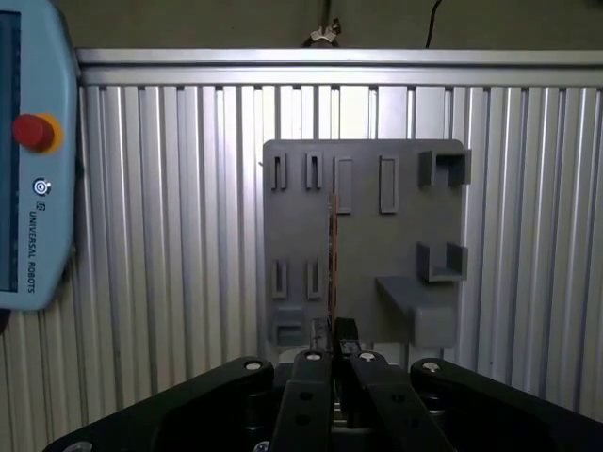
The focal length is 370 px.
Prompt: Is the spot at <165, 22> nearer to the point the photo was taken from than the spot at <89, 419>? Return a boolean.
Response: False

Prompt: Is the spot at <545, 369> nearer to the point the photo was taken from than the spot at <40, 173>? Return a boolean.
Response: False

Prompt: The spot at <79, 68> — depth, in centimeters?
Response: 37.4

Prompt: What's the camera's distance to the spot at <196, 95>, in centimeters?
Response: 37.7

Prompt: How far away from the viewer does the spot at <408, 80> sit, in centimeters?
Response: 37.9

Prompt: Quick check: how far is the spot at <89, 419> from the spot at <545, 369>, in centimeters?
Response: 51.3

